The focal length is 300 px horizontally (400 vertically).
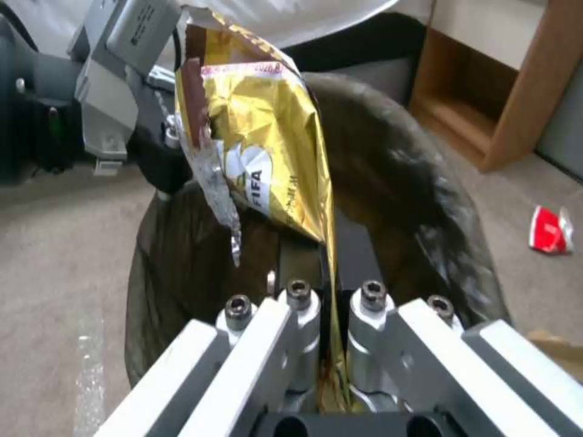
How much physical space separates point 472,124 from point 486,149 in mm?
145

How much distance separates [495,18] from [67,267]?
1.378 meters

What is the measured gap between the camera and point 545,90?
1.004 metres

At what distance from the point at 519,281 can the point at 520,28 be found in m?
0.580

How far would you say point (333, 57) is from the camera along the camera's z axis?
1.048 m

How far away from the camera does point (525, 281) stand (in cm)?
77.5

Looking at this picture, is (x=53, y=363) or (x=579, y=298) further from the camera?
(x=579, y=298)

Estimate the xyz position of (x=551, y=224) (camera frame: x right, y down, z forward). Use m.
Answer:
(0.786, 0.016, 0.875)

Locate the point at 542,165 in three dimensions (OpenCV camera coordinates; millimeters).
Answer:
(983, -151, 1134)

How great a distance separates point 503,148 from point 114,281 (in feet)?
4.249

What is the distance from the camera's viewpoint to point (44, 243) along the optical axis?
0.785m

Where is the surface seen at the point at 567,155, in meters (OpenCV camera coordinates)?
(1.053, -0.178, 1.104)

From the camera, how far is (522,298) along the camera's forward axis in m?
0.741

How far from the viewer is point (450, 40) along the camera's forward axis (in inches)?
48.72

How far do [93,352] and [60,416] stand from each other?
0.096m

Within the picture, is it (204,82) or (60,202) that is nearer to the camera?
(204,82)

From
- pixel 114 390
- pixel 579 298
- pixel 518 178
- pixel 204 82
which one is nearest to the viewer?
pixel 204 82

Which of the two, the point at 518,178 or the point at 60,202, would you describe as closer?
the point at 60,202

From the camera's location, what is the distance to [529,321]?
69.9cm

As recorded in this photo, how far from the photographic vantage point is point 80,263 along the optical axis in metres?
0.748

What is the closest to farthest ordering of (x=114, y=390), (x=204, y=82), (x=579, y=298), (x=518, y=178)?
(x=204, y=82), (x=114, y=390), (x=579, y=298), (x=518, y=178)

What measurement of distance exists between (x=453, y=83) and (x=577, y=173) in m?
0.548

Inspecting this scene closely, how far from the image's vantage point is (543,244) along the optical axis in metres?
0.847
